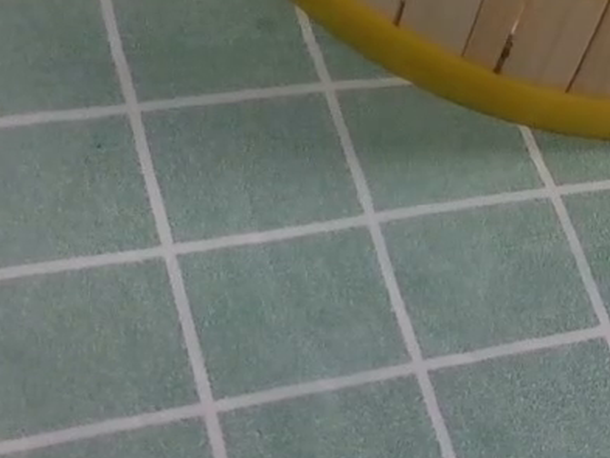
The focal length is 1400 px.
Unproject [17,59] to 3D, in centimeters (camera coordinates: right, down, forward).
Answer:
(-6.6, -3.9, 33.6)

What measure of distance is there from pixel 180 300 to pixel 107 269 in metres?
0.017

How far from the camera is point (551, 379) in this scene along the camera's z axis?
315 mm

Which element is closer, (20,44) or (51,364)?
(51,364)

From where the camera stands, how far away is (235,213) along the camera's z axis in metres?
0.324

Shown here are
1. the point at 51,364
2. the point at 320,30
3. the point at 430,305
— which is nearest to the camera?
the point at 51,364

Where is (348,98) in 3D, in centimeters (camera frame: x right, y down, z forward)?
(1.1, -3.2, 34.7)

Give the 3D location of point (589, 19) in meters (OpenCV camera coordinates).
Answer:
(0.065, -0.048, 0.319)

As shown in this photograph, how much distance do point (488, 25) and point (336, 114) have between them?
0.044m

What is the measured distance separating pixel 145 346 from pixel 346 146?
0.238 feet

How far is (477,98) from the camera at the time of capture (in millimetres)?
348

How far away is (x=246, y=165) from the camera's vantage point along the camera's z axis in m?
0.331

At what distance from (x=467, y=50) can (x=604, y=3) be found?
0.125 ft

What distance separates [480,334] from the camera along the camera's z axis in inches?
12.50

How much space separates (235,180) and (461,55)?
0.064 m

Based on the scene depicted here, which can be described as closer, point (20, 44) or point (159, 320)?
point (159, 320)

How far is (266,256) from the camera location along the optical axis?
319mm

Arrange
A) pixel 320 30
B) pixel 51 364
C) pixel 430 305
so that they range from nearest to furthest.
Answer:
pixel 51 364
pixel 430 305
pixel 320 30

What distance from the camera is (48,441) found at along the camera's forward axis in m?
0.287

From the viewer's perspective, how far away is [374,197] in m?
0.332

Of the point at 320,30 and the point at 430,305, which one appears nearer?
the point at 430,305

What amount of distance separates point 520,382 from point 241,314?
6.4 cm

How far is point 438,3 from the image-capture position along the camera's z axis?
33.0cm
